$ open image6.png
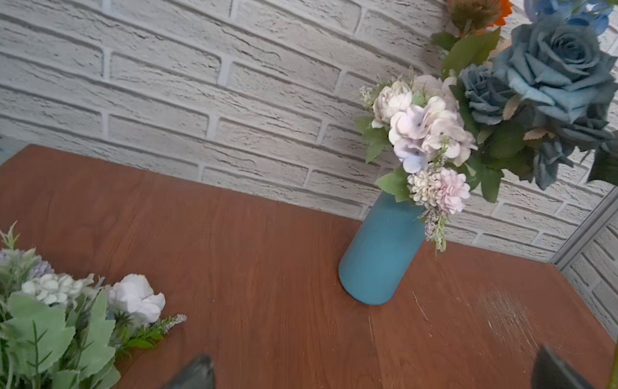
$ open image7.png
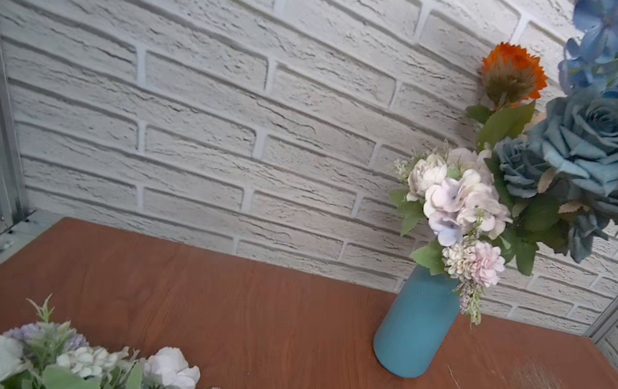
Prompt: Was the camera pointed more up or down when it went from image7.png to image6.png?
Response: down

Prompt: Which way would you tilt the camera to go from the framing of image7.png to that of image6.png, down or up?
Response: down

